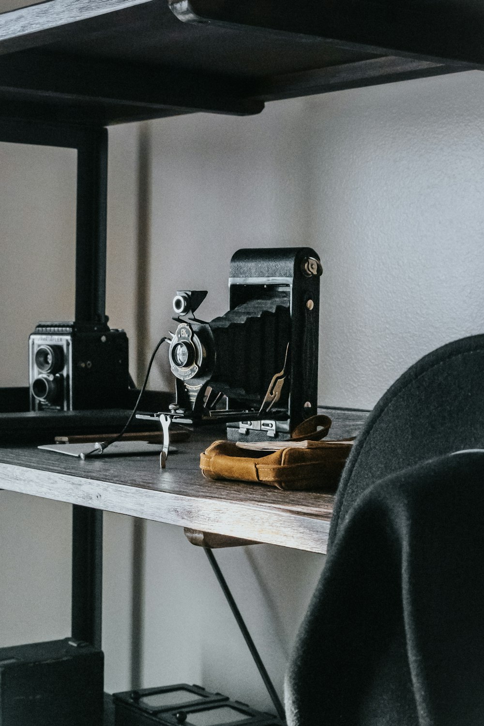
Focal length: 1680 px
What distance is point (130,78) from the camera at? [feet] No need to be exact. Number only.
Answer: 6
hey which is further back, the vintage folding bellows camera at pixel (251,347) or point (465,431)
Answer: vintage folding bellows camera at pixel (251,347)
the camera and the brown suede pouch at pixel (280,463) less than 9 feet apart? (yes/no)
Answer: yes
